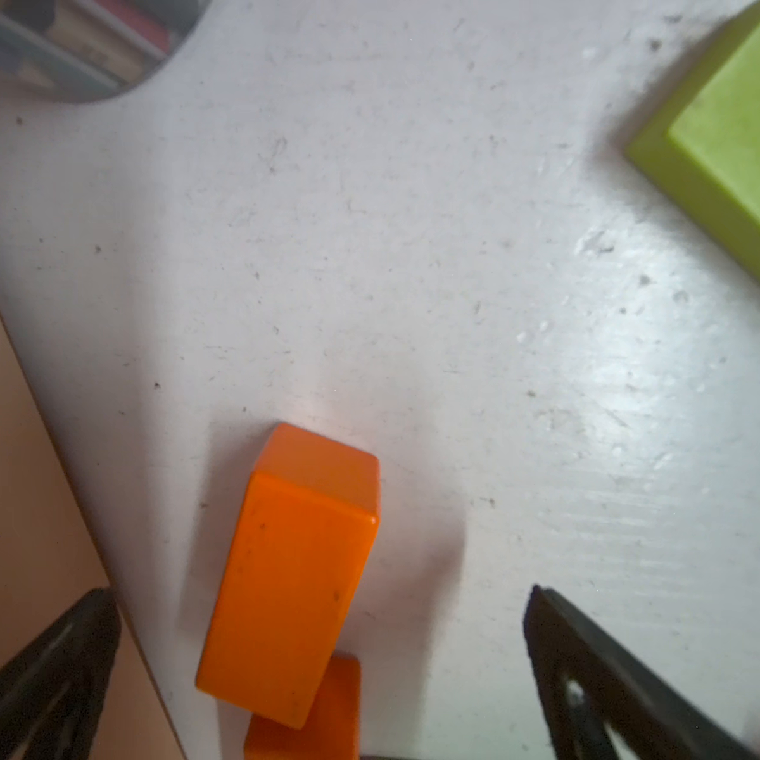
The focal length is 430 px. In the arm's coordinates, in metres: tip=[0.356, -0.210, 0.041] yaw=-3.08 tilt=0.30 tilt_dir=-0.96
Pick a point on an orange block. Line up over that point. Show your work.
Orange block: at (291, 572)
Going straight down, the gripper lands at: (317, 612)
Offset right in the picture ≈ -0.005 m
Offset up in the picture ≈ 0.009 m
Picture right, in the arm's axes = (cos(yaw), sin(yaw)) = (cos(-3.08), sin(-3.08)) = (-0.998, -0.062)
Picture up, in the arm's axes = (-sin(yaw), cos(yaw)) = (0.062, -0.998)
Move = offset right × picture right + offset up × picture up = -0.005 × (-0.998, -0.062) + 0.009 × (0.062, -0.998) = (0.006, -0.009) m
Target = tip + move = (0.356, -0.210) + (0.006, -0.009) = (0.362, -0.219) m
Length of the move = √(0.006² + (-0.009)²) = 0.011 m
Lined up already (within 0.02 m)? 0.011 < 0.02, so yes
